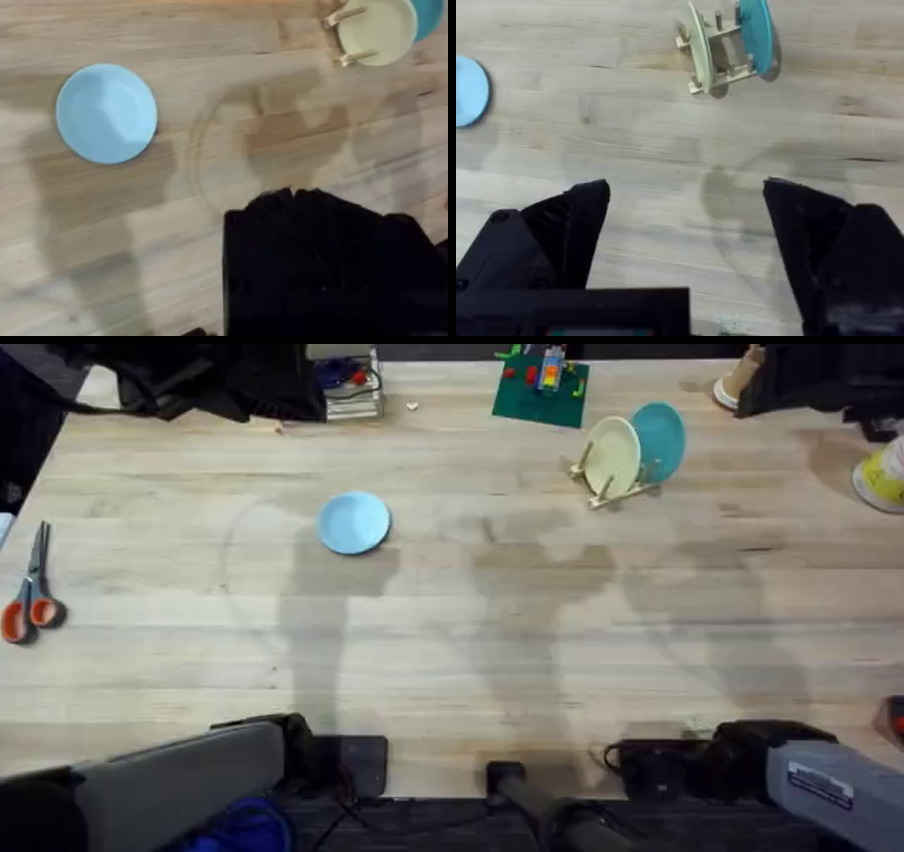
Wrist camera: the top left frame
Exceeds 70 mm in width: the pale sky-blue plate near (106,113)?
A) No B) Yes

B)

Tell me: the pale sky-blue plate near (106,113) or the cream-yellow plate near (376,30), which is nearer the camera?
A) the cream-yellow plate B) the pale sky-blue plate

B)

